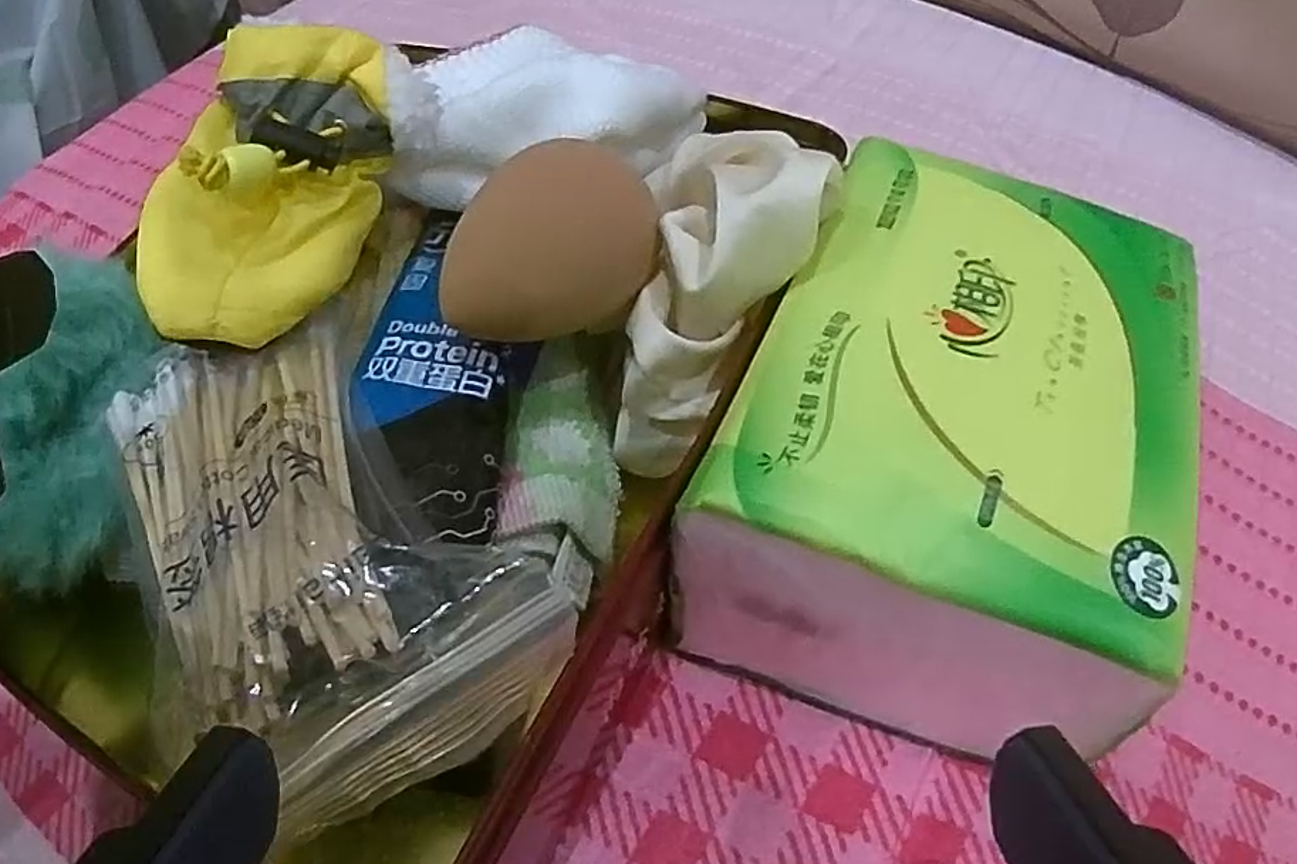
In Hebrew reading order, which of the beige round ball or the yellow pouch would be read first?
the beige round ball

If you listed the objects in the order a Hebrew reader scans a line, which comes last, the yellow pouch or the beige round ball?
the yellow pouch

